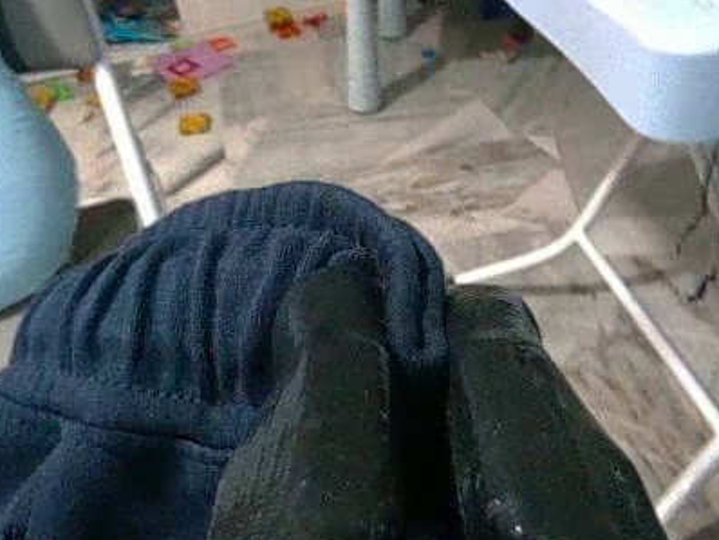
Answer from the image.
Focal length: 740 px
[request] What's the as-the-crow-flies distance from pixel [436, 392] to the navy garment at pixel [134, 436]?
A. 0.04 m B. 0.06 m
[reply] B
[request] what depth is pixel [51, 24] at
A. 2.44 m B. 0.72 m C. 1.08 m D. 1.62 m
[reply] B
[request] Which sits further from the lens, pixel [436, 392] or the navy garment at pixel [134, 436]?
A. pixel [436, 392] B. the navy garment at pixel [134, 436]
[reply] B
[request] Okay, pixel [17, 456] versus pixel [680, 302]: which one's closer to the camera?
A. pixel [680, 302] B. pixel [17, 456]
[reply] B
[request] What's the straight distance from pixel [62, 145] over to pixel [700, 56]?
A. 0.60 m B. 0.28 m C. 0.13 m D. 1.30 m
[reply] A
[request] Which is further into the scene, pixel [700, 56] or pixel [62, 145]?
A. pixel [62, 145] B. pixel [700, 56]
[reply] A
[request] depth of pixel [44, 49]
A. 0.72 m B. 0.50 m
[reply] A
